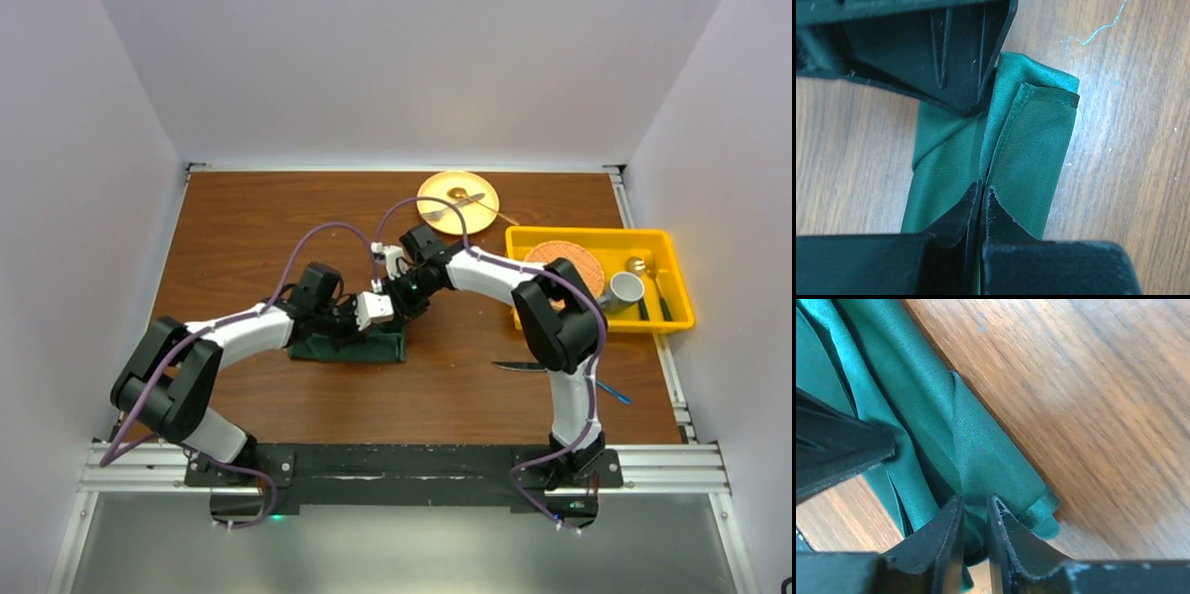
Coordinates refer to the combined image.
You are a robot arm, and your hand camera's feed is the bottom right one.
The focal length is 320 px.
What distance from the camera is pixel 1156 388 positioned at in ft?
0.37

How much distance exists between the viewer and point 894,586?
4.0cm

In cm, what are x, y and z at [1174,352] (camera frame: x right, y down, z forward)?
(6.0, -3.1, 10.8)

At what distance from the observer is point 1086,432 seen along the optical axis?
130mm

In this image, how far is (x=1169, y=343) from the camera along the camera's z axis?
0.11 meters

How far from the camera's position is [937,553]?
77 millimetres

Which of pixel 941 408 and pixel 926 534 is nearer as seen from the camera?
pixel 926 534

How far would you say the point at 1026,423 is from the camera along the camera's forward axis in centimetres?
14.2

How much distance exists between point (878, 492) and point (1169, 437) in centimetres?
15.2

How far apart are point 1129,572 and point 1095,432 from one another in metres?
0.10

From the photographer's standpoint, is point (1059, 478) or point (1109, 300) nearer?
point (1109, 300)

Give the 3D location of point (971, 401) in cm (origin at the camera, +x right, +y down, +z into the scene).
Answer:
(-1.0, -2.0, 14.4)

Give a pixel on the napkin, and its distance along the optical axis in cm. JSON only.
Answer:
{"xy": [983, 446], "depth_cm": 14.3}

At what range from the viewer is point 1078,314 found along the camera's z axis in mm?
118

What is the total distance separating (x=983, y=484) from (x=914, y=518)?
0.149ft

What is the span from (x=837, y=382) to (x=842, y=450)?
5.7cm

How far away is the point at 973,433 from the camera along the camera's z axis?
14.3 centimetres

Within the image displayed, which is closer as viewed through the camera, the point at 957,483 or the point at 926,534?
the point at 926,534
